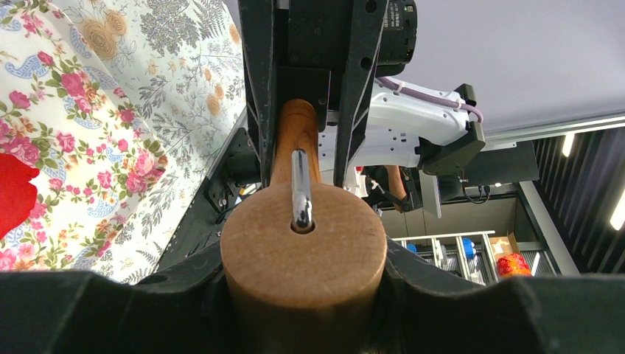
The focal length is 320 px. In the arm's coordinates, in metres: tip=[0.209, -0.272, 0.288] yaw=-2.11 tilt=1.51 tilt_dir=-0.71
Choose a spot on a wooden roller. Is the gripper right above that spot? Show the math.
Wooden roller: at (302, 276)
Spot straight below the gripper: left of the image
Offset right in the image ≈ -0.067 m (as if seen from straight overhead; perspective puts the point's pixel right of the landing spot)
Offset up in the image ≈ -0.042 m
Image right, in the arm's axes = (cos(yaw), sin(yaw)) = (cos(-2.11), sin(-2.11)) = (-0.513, -0.858)
Image up, in the arm's axes = (-sin(yaw), cos(yaw)) = (0.858, -0.513)
Move = offset right × image right + offset up × image up = -0.067 × (-0.513, -0.858) + (-0.042) × (0.858, -0.513) = (-0.002, 0.079) m
Goal = tip + move = (0.209, -0.272) + (-0.002, 0.079) = (0.207, -0.193) m
Length of the move = √((-0.002)² + 0.079²) = 0.079 m
Lined up (within 0.02 m)? 0.079 ≥ 0.02, so no
